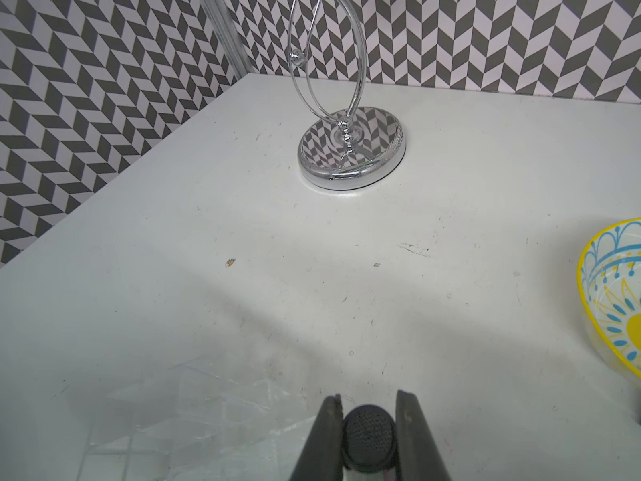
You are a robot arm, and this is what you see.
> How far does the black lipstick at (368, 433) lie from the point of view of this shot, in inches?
about 2.9 in
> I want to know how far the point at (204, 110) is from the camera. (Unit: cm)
about 56.6 cm
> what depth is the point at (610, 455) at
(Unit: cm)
about 13.3 cm
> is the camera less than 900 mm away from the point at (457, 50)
yes
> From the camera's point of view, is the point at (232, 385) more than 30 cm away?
no
